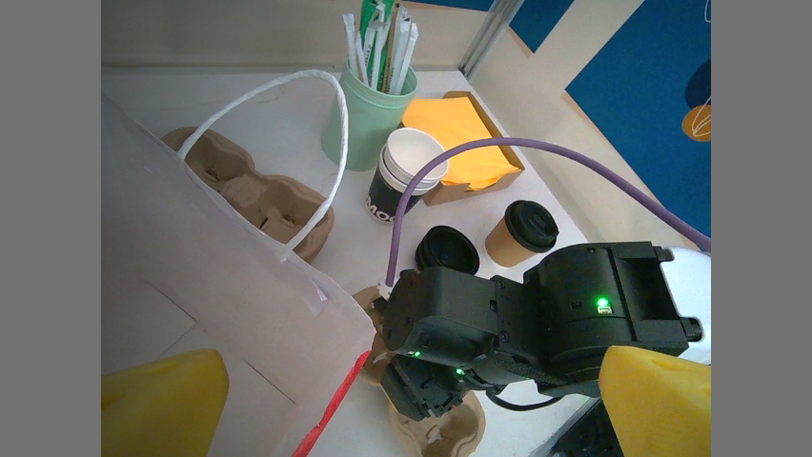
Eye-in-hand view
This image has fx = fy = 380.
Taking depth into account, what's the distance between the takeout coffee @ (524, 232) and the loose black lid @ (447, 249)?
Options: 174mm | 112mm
112mm
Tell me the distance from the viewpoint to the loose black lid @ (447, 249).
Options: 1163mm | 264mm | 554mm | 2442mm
554mm
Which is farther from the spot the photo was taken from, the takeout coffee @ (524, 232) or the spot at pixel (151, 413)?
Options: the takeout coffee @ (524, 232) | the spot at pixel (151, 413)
the takeout coffee @ (524, 232)
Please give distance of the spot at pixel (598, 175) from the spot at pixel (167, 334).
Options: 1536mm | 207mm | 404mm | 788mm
788mm
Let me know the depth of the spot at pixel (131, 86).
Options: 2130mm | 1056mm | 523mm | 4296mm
523mm
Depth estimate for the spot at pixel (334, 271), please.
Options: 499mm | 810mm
499mm
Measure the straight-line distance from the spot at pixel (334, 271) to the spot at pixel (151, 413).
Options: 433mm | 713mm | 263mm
433mm
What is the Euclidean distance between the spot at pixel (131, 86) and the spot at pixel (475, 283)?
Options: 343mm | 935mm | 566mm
566mm
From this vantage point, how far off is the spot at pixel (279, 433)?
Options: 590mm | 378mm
378mm
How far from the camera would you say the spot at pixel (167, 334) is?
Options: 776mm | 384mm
384mm
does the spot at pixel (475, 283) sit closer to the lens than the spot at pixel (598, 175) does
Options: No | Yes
Yes
